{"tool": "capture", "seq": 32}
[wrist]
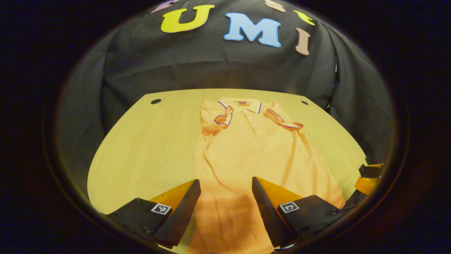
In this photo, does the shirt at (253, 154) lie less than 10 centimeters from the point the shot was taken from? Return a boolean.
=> false
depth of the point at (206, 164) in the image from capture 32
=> 22.9 centimeters
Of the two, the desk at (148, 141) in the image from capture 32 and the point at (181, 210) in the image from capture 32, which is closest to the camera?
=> the point at (181, 210) in the image from capture 32
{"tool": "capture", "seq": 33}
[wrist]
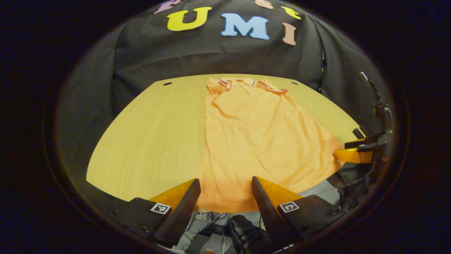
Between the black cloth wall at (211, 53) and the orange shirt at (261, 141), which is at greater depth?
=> the black cloth wall
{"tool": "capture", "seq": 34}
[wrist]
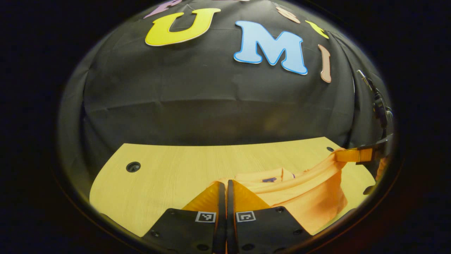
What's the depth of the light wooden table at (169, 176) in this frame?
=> 25.1 centimeters
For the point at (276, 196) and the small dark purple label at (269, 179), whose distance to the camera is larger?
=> the small dark purple label at (269, 179)
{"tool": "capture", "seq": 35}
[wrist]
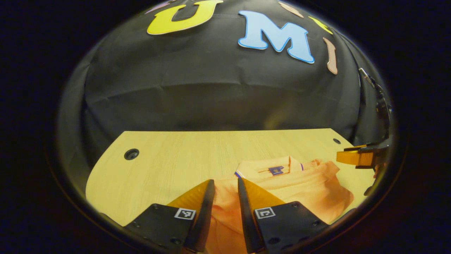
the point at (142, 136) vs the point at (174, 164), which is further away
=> the point at (142, 136)
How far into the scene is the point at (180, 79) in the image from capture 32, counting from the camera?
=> 59.6 centimeters
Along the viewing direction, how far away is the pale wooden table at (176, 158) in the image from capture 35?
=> 26.0 centimeters
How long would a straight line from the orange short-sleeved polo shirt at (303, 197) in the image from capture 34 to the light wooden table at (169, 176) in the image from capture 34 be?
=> 35.0 centimeters
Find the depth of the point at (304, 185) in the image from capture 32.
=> 17.7 centimeters
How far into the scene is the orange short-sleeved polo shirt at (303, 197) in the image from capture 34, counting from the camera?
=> 17.6 centimeters
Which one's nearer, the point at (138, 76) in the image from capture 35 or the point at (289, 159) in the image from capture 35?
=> the point at (289, 159) in the image from capture 35
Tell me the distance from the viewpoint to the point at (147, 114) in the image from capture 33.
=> 30.1 centimeters
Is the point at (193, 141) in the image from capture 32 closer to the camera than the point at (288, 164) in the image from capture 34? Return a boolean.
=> true
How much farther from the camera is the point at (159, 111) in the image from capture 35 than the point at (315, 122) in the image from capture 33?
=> 12.3 centimeters
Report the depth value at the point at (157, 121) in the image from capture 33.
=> 27.4 centimeters
